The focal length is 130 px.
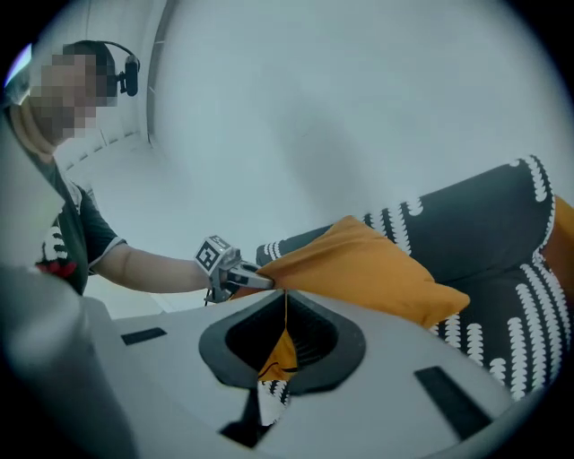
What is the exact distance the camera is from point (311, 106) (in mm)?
334

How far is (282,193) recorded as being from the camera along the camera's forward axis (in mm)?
567

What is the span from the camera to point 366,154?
33.4cm

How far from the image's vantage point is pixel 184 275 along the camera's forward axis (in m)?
0.270

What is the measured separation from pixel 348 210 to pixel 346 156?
17.9cm

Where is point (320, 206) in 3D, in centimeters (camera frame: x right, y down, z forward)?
(11.8, -8.1, 50.3)

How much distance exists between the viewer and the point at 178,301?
1.073 metres

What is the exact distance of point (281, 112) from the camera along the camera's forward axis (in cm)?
39.0

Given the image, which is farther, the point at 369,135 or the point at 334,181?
the point at 334,181

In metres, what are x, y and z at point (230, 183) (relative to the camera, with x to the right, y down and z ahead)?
(-0.339, -0.255, 0.716)

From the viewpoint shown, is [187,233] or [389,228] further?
[187,233]

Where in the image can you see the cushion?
[359,264]

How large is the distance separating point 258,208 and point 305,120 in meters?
0.451

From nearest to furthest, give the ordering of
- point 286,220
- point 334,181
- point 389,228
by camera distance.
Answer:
point 389,228 → point 334,181 → point 286,220

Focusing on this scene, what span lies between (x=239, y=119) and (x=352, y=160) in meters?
0.512

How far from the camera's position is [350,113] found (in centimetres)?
29.5

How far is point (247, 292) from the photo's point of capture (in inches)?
11.57

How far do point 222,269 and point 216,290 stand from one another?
0.208 ft
